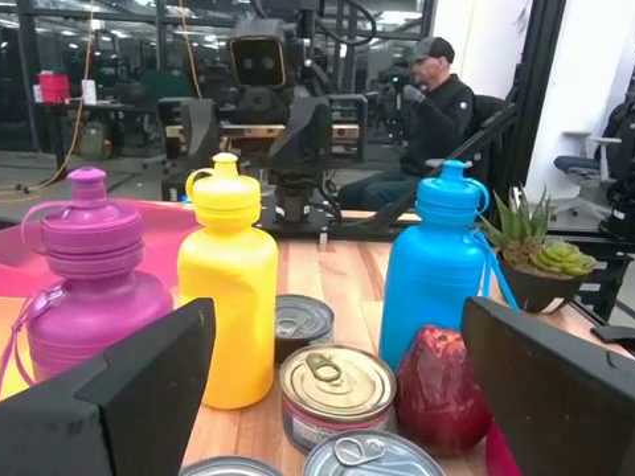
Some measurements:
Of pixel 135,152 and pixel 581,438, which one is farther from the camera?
Farther: pixel 135,152
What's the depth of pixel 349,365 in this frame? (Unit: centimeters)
Roughly 33.3cm from the viewpoint.
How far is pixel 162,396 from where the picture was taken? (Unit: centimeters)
7.3cm or so.
